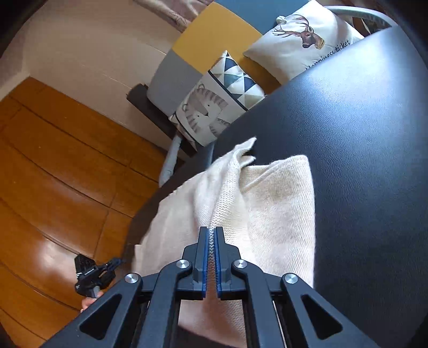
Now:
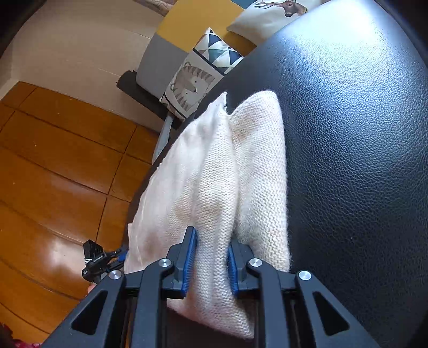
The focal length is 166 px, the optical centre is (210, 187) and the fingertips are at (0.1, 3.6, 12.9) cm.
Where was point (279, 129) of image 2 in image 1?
[312, 199]
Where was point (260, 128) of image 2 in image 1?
[297, 197]
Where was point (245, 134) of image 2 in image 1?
[280, 196]
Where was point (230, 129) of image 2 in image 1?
[263, 184]
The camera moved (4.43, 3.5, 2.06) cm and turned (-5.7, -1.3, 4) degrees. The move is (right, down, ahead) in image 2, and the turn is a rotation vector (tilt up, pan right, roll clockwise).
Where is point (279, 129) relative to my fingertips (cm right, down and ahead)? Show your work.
Match in image 1: (312, 199)
Lens distortion: too large to triangulate
Estimated depth ≈ 11.5 cm
Right of the camera ≈ 5.3 cm
Down from the camera ≈ -4.5 cm
Offset = (right, down, depth) - fingertips = (5.3, -4.5, 11.5) - (0.1, 3.6, 12.9) = (5.2, -8.1, -1.4) cm
Between the fingers? no
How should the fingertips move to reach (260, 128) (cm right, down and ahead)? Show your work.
Match in image 1: (297, 197)
Lens distortion: too large to triangulate
Estimated depth ≈ 12.2 cm
Right of the camera ≈ 4.0 cm
Down from the camera ≈ -4.6 cm
Offset = (right, down, depth) - fingertips = (4.0, -4.6, 12.2) - (0.1, 3.6, 12.9) = (3.9, -8.2, -0.7) cm
Between the fingers? no
